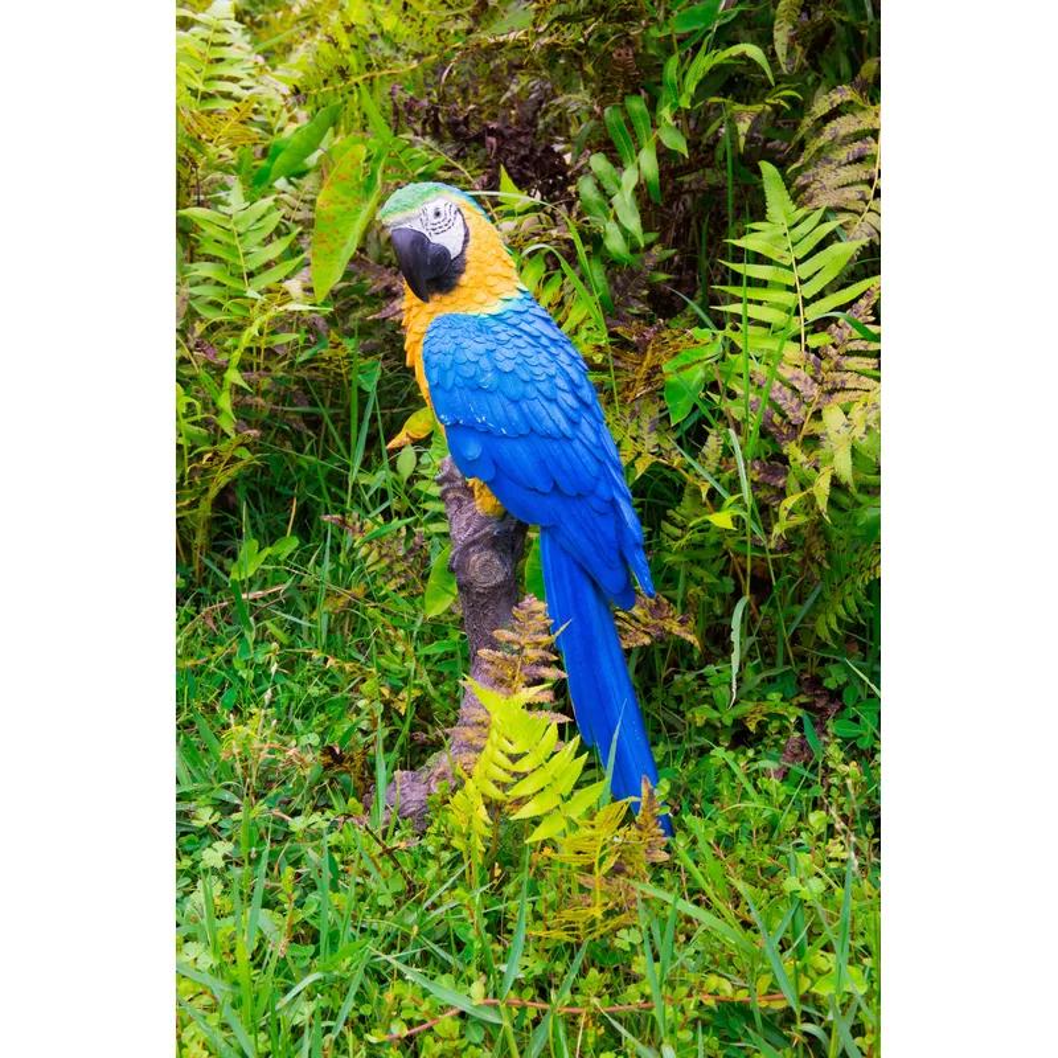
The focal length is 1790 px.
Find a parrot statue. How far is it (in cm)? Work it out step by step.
Position in the image: (527, 447)
Endpoints: (426, 183), (669, 828)
Size in the image = sqrt((669 - 426)^2 + (828 - 183)^2) = 689 px
True size: about 64.0 cm
Distance from the camera = focal length * true size / size in the image = 1790 * 64.0 / 689 = 166.3 cm
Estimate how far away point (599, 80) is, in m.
1.913
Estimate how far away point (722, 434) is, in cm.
182.1
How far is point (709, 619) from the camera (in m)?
1.863
